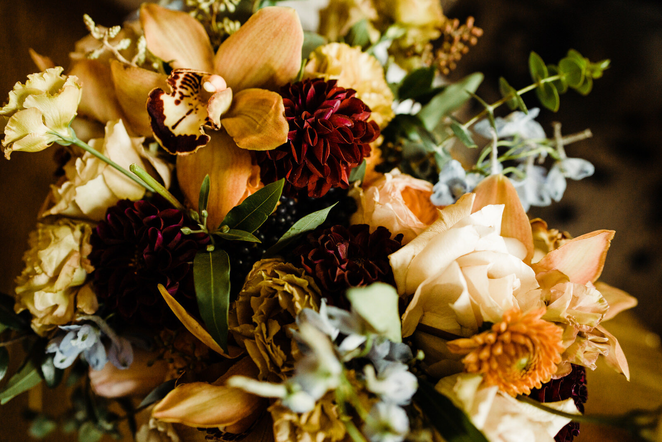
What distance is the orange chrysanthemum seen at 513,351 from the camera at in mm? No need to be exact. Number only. 193
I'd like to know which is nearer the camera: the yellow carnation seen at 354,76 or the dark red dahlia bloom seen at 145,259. dark red dahlia bloom
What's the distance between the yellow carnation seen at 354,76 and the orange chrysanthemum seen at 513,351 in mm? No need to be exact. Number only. 199
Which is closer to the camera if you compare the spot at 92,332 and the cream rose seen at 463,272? cream rose seen at 463,272
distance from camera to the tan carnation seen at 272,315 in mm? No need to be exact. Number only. 231
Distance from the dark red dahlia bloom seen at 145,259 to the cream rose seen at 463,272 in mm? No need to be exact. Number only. 169
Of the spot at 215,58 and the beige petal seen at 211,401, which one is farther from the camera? spot at 215,58
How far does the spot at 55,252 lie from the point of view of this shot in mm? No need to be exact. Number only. 263
